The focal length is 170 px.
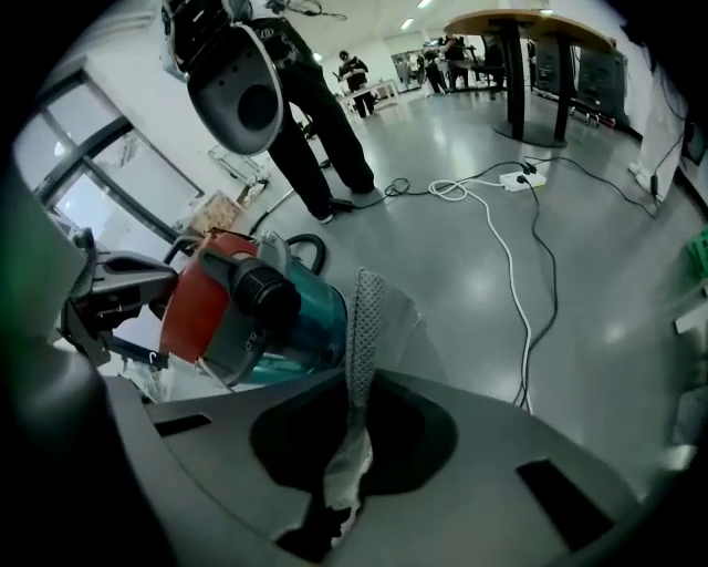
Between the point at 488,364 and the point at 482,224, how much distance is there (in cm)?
45.8

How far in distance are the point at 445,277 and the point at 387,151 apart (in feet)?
3.675

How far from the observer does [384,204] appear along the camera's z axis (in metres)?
0.747

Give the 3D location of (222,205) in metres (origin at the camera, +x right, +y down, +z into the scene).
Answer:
(-2.079, -1.216, 2.043)

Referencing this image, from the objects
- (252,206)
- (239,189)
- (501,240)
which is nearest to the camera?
(501,240)

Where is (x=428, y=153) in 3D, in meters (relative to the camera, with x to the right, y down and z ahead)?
(0.438, -0.802, 0.829)

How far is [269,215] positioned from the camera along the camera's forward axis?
1.384m

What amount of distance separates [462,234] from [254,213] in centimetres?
206.2

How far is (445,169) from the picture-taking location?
69.9 centimetres

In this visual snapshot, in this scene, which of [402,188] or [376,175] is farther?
[376,175]

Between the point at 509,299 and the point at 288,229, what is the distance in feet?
3.869

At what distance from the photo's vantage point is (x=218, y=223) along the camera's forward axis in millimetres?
2021

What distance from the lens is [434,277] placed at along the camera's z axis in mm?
492

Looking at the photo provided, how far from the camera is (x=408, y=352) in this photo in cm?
43.1

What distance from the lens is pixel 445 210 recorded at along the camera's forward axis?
58.5 centimetres

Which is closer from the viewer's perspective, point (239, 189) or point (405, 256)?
point (405, 256)

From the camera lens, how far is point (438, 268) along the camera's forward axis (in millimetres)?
498

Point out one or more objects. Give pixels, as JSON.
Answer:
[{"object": "power strip", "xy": [520, 178]}, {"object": "white cable", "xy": [508, 257]}, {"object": "vacuum cleaner", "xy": [243, 310]}]
